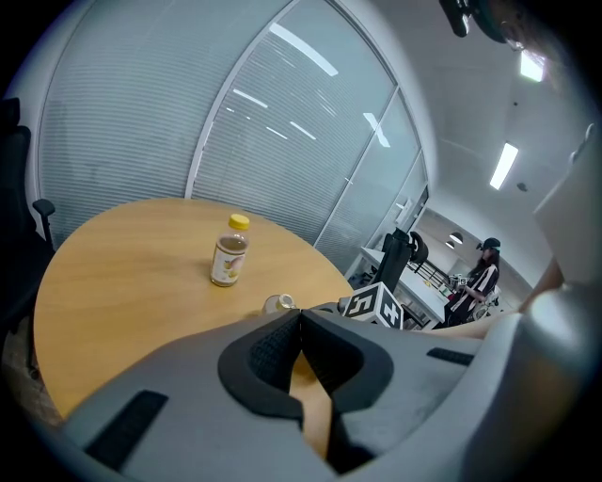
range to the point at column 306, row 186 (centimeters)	100.9
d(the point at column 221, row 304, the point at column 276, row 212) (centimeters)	81.3
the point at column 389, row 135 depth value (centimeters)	109.8
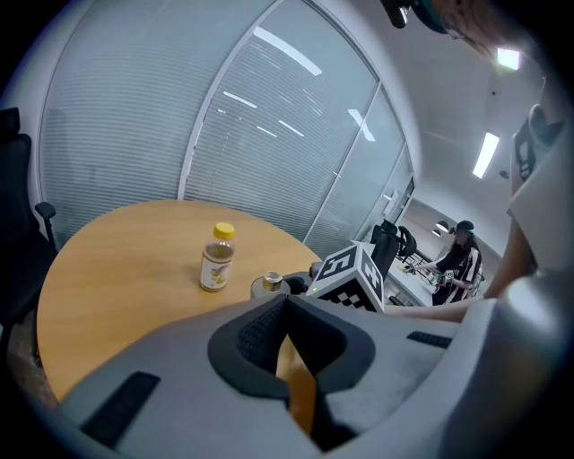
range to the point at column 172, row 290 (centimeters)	24.3
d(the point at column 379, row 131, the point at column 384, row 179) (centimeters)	71.6
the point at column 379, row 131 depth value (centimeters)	110.4
